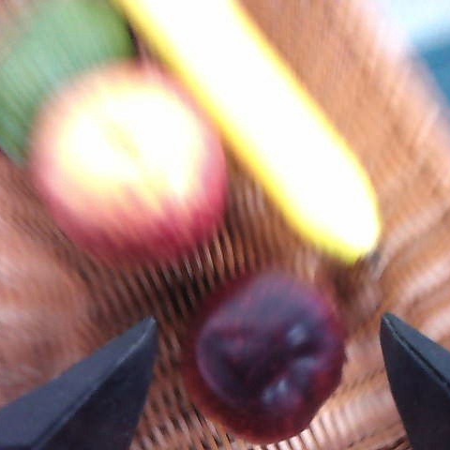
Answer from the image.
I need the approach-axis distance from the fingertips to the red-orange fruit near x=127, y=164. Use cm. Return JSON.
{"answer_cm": 4.3}

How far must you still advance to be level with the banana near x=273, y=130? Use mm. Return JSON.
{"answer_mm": 85}

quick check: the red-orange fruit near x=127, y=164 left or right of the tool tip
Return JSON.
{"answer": "left"}

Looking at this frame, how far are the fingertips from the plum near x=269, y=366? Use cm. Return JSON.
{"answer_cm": 2.0}

